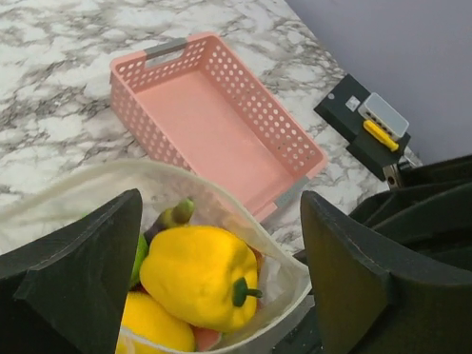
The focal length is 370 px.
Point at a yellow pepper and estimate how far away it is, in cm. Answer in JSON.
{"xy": [199, 269], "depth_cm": 24.3}
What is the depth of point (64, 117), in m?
0.525
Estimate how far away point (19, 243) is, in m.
0.419
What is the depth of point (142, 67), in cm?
55.5
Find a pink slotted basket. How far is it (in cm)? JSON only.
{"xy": [203, 117], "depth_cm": 63.2}
